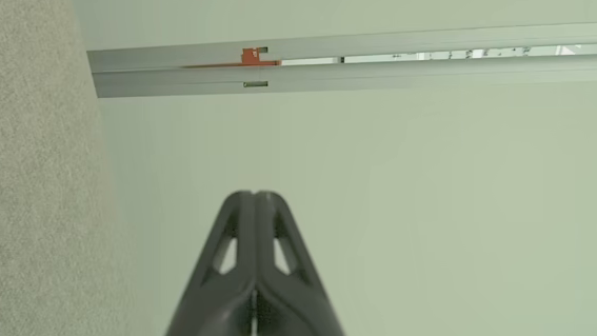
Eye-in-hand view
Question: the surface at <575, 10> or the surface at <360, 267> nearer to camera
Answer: The surface at <575, 10>.

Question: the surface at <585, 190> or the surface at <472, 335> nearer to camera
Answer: The surface at <585, 190>.

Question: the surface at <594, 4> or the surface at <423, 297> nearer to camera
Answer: The surface at <594, 4>.

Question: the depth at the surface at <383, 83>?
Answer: About 752 millimetres.

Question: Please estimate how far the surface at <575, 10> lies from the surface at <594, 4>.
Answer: About 23 millimetres.

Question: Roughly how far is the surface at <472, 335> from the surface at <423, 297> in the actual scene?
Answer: About 143 millimetres.

